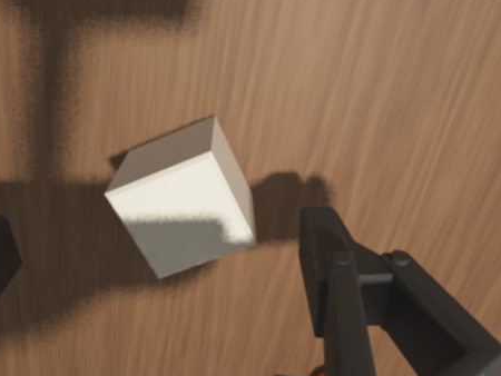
Right or left: which way to slide the gripper toward the block? -> right
camera view, up or down, to get the fingers pointed at the point at <268, 111> -> up
If the gripper moves 0.88 inches in the direction it points, is it still short of the point at <195, 55>, or not? -> Yes.
Sighting down the gripper, is the point at <195, 55> within 0.9 inches of that line? -> No.
What distance is the block from the camera at in inches? No need to be exact. -> 5
